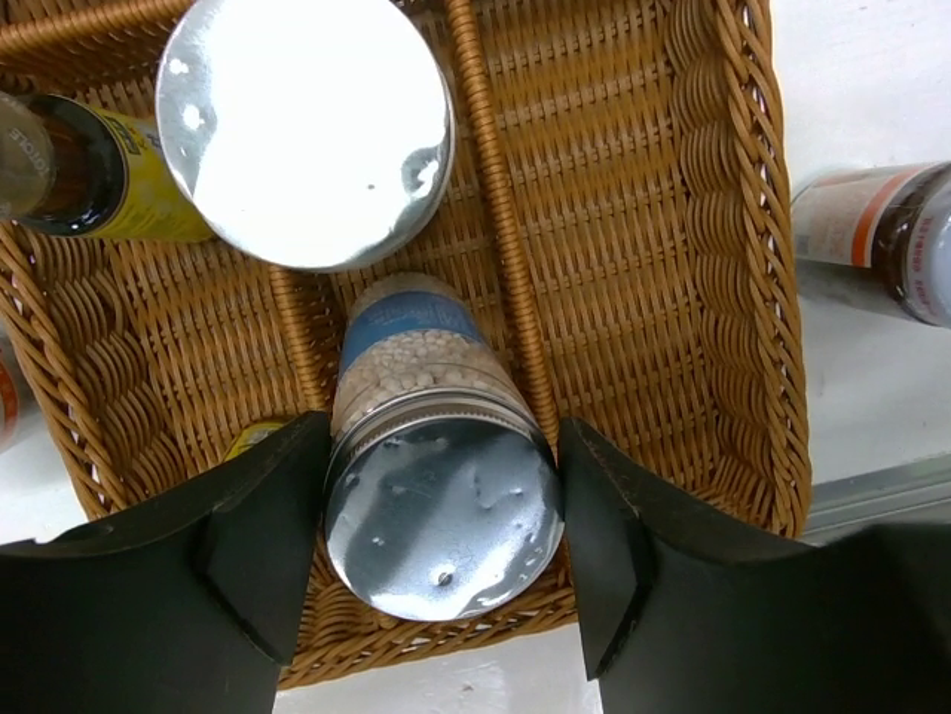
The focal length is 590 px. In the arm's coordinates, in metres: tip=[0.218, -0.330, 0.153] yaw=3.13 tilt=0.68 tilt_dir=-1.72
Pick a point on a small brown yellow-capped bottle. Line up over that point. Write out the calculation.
Small brown yellow-capped bottle: pixel (83, 171)
Going straight down, the gripper lands at: (443, 428)
Error right in the picture ≈ -0.089 m
Error up in the picture ≈ 0.064 m
Picture right, in the arm's axes = (cos(yaw), sin(yaw)) = (cos(3.13), sin(3.13)) = (-1.000, 0.012)
Picture up, in the arm's axes = (-sin(yaw), cos(yaw)) = (-0.012, -1.000)
Move = error right × picture right + error up × picture up = -0.089 × (-1.000, 0.012) + 0.064 × (-0.012, -1.000) = (0.088, -0.065) m
Target = tip + move = (0.218, -0.330) + (0.088, -0.065) = (0.306, -0.395) m
Distance to move = √(0.088² + (-0.065)²) = 0.109 m
Lined up already (within 0.02 m)? 0.109 ≥ 0.02, so no
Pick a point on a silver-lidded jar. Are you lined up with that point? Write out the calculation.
Silver-lidded jar: pixel (305, 112)
Going straight down, the gripper lands at: (443, 428)
Error right in the picture ≈ -0.028 m
Error up in the picture ≈ 0.072 m
Picture right, in the arm's axes = (cos(yaw), sin(yaw)) = (cos(3.13), sin(3.13)) = (-1.000, 0.012)
Picture up, in the arm's axes = (-sin(yaw), cos(yaw)) = (-0.012, -1.000)
Move = error right × picture right + error up × picture up = -0.028 × (-1.000, 0.012) + 0.072 × (-0.012, -1.000) = (0.027, -0.072) m
Target = tip + move = (0.218, -0.330) + (0.027, -0.072) = (0.245, -0.402) m
Distance to move = √(0.027² + (-0.072)²) = 0.077 m
Lined up (within 0.02 m)? 0.077 ≥ 0.02, so no
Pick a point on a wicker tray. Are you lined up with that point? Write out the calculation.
Wicker tray: pixel (609, 231)
Going straight down, the gripper lands at: (443, 428)
Error right in the picture ≈ 0.084 m
Error up in the picture ≈ 0.050 m
Picture right, in the arm's axes = (cos(yaw), sin(yaw)) = (cos(3.13), sin(3.13)) = (-1.000, 0.012)
Picture up, in the arm's axes = (-sin(yaw), cos(yaw)) = (-0.012, -1.000)
Move = error right × picture right + error up × picture up = 0.084 × (-1.000, 0.012) + 0.050 × (-0.012, -1.000) = (-0.085, -0.049) m
Target = tip + move = (0.218, -0.330) + (-0.085, -0.049) = (0.133, -0.379) m
Distance to move = √((-0.085)² + (-0.049)²) = 0.098 m
Lined up (within 0.02 m)? 0.098 ≥ 0.02, so no
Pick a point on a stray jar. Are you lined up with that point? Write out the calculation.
Stray jar: pixel (870, 229)
Going straight down, the gripper lands at: (443, 428)
Error right in the picture ≈ 0.166 m
Error up in the picture ≈ 0.051 m
Picture right, in the arm's axes = (cos(yaw), sin(yaw)) = (cos(3.13), sin(3.13)) = (-1.000, 0.012)
Picture up, in the arm's axes = (-sin(yaw), cos(yaw)) = (-0.012, -1.000)
Move = error right × picture right + error up × picture up = 0.166 × (-1.000, 0.012) + 0.051 × (-0.012, -1.000) = (-0.167, -0.049) m
Target = tip + move = (0.218, -0.330) + (-0.167, -0.049) = (0.051, -0.379) m
Distance to move = √((-0.167)² + (-0.049)²) = 0.174 m
Lined up (within 0.02 m)? 0.174 ≥ 0.02, so no
